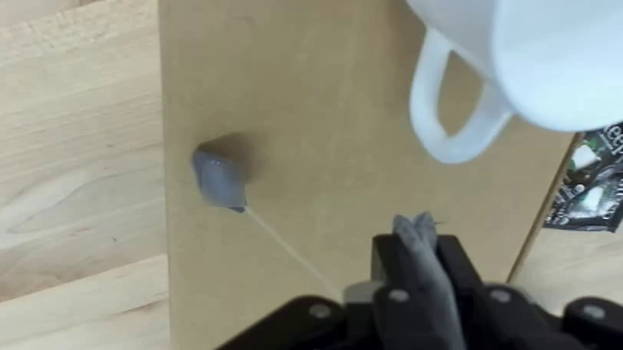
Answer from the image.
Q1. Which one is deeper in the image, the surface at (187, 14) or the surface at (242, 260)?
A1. The surface at (242, 260)

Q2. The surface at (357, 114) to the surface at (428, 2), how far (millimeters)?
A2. 76 millimeters

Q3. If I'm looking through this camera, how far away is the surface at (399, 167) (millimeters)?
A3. 276 millimeters

